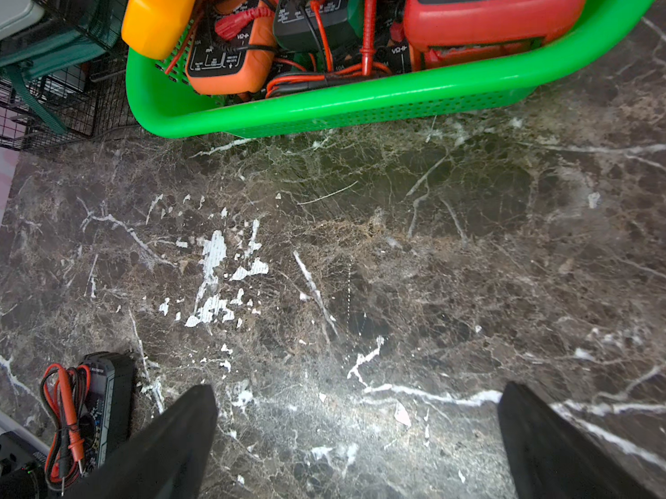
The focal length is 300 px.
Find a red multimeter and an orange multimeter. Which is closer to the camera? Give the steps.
Red multimeter: pixel (474, 2), depth ≈ 15.0 cm
Orange multimeter: pixel (229, 67), depth ≈ 24.1 cm
Depths: 15.0 < 24.1
Closer: red multimeter
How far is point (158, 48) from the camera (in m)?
0.219
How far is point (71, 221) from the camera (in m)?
0.434
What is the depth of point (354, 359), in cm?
26.2
